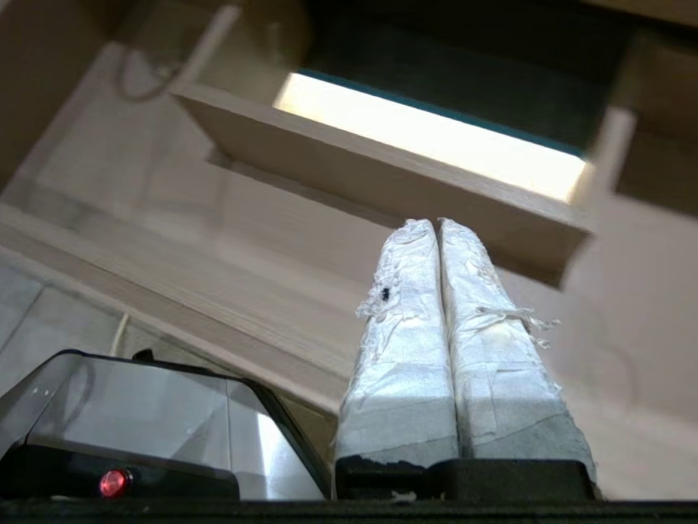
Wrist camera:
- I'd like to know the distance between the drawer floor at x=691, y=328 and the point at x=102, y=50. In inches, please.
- 32.3 in
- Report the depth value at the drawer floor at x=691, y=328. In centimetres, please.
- 45.6 cm
